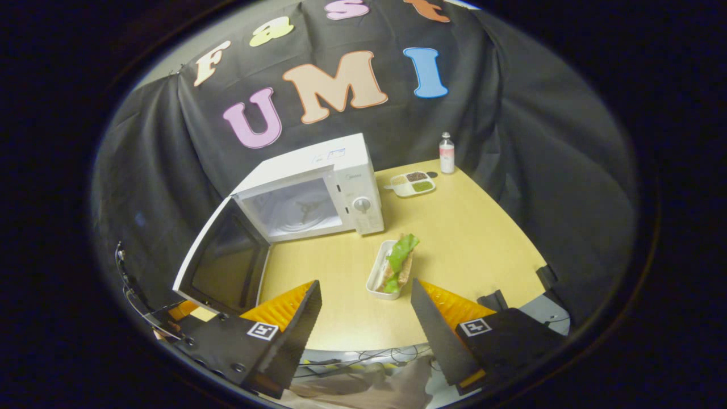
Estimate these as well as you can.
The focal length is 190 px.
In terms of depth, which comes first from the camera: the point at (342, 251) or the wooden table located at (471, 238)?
the wooden table located at (471, 238)
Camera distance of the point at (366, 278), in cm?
~42.1 cm
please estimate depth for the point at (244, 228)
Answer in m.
~0.464 m
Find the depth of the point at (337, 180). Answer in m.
~0.410 m
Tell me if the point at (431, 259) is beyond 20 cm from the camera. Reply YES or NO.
YES
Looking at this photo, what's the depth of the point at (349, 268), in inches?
~18.0 in
